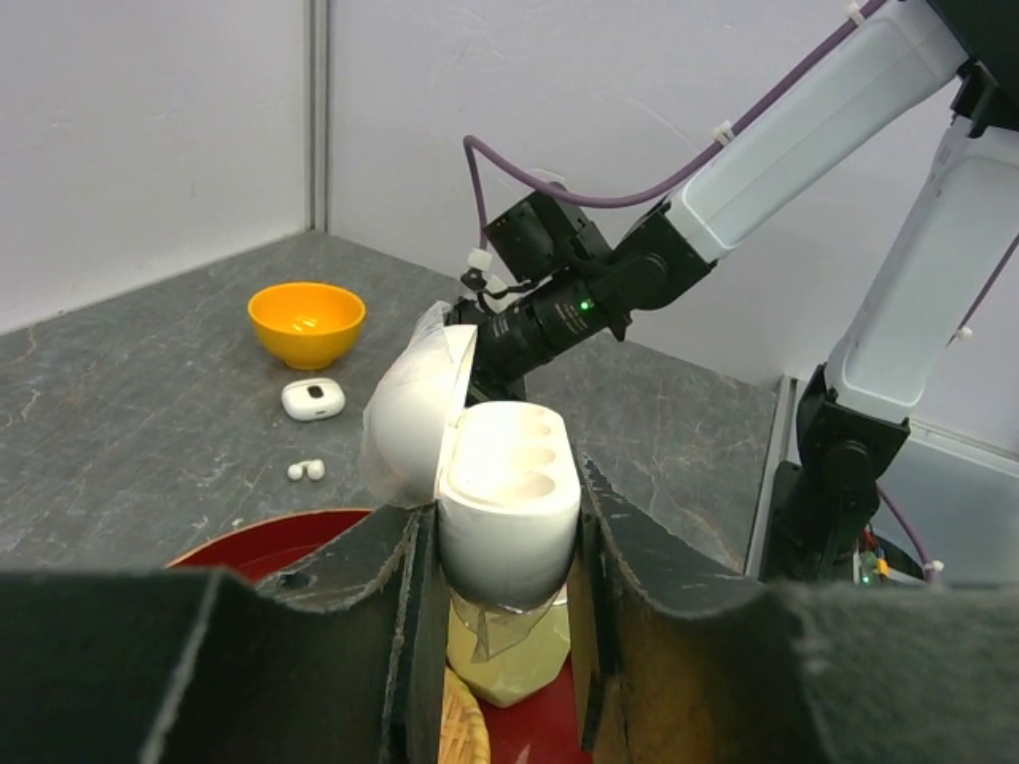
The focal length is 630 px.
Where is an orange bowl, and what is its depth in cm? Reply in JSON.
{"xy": [306, 338], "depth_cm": 58.2}
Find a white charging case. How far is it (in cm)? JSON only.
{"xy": [497, 465], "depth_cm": 11.2}
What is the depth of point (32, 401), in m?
0.522
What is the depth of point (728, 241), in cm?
41.9
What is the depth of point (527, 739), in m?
0.071
